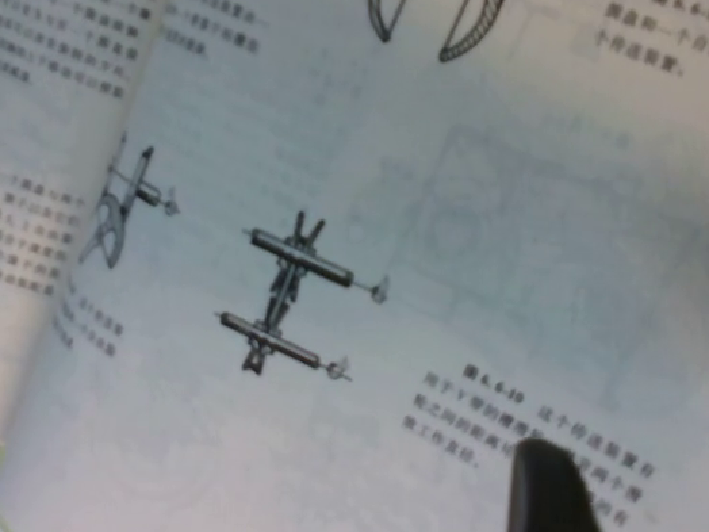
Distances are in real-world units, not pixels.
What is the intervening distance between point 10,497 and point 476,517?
0.385ft

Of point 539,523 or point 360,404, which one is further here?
point 360,404

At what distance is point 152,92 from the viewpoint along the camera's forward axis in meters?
0.190

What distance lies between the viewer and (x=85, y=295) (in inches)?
7.62

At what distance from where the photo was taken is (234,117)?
17.8 centimetres

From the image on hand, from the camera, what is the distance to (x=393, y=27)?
0.546ft

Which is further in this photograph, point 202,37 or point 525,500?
point 202,37

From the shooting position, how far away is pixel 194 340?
0.181m

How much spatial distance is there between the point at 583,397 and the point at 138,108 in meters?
0.118

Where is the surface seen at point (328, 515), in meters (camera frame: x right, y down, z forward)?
(-0.006, 0.053, 0.173)

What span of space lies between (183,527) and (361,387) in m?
0.053

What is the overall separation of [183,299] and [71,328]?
0.034m

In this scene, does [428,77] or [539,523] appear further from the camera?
[428,77]

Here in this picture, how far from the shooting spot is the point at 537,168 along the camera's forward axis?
158 millimetres

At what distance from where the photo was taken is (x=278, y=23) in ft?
0.572

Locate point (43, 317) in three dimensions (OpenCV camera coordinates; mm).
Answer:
(-83, 14, 220)

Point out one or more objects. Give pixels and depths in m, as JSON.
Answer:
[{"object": "page", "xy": [490, 209], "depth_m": 0.161}]

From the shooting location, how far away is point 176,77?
18.5 cm
